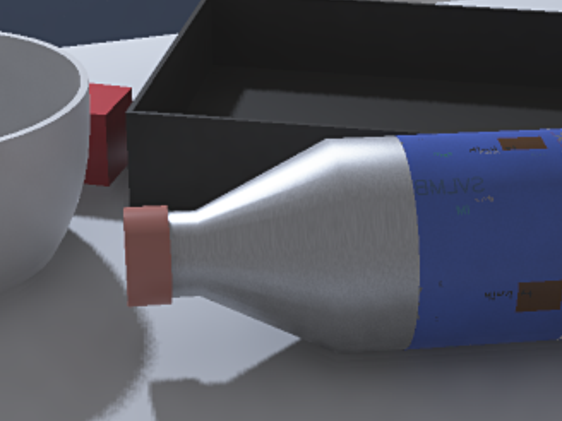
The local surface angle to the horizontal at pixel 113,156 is 89°.
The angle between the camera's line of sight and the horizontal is 26°.
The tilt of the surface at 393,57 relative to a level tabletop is 90°.
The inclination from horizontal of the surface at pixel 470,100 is 0°.
